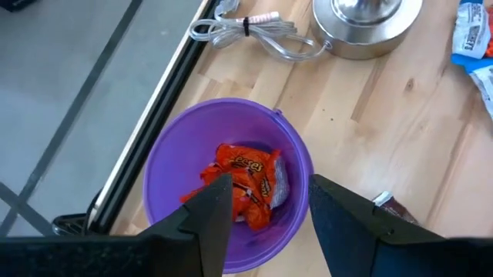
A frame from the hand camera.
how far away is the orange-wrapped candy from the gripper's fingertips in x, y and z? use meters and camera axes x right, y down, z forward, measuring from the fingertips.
(-0.012, 0.027, 0.181)
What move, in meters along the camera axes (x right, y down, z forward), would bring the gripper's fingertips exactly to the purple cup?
(-0.091, 0.002, 0.135)
